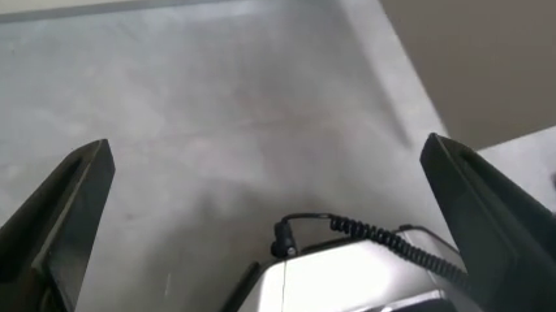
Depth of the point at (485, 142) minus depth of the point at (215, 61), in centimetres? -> -13.3
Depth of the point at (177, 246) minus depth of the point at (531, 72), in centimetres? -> 13.3
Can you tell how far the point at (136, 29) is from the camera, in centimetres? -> 80.5
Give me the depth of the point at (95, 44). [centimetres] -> 77.4
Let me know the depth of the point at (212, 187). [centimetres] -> 78.2
